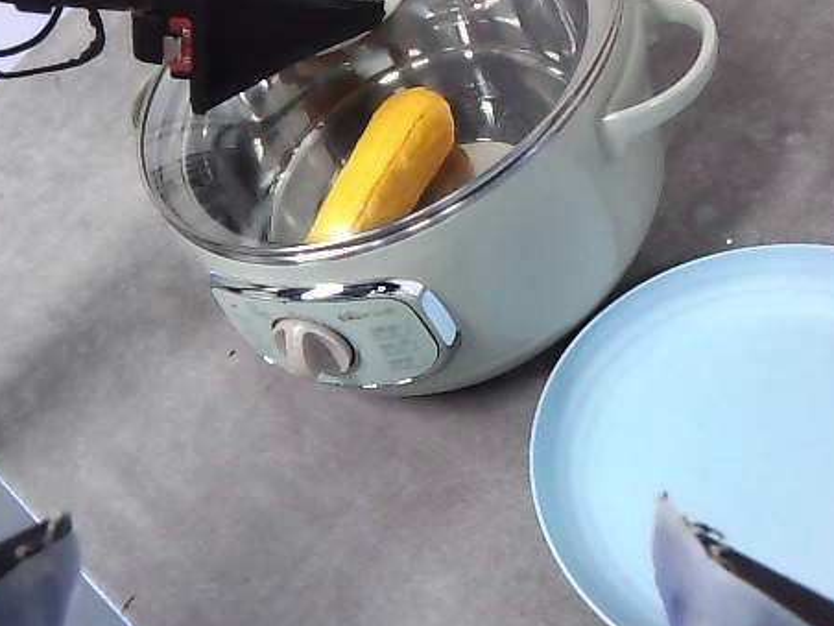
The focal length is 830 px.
[request] How much should the end effector move right or left, up or down, and forward or back to get to the lid near [504, 30]? Round it.
[reply] 7 cm right, 8 cm up and 36 cm forward.
[request] Lateral shift needed to align the end effector with the plate near [772, 436]? Round it.
[reply] 17 cm right.
[request] Up or down relative to the camera picture to get the arm pointing at the yellow corn near [381, 161]?
[reply] Up.
[request] How far off are the gripper fingertips from the steamer near [543, 250]? Round it.
[reply] Approximately 24 cm.
